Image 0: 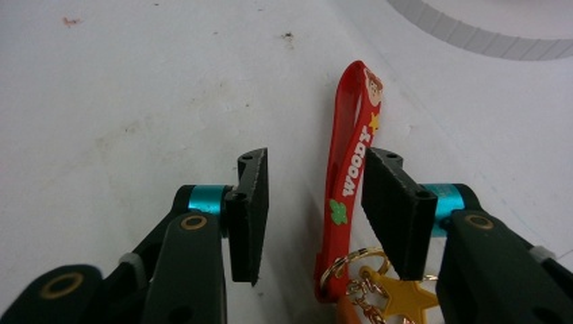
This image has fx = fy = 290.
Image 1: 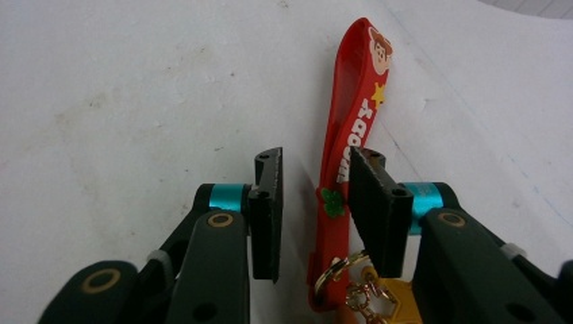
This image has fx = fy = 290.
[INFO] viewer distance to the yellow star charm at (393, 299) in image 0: 11.3 cm
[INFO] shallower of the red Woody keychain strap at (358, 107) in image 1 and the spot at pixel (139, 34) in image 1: The red Woody keychain strap at (358, 107) in image 1
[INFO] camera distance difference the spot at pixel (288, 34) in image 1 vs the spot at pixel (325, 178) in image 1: 3.3 cm
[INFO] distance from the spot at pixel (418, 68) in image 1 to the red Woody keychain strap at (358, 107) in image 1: 4.4 cm
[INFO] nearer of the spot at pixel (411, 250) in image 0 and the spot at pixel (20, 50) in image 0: The spot at pixel (411, 250) in image 0
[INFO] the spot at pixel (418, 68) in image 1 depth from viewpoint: 12.8 cm
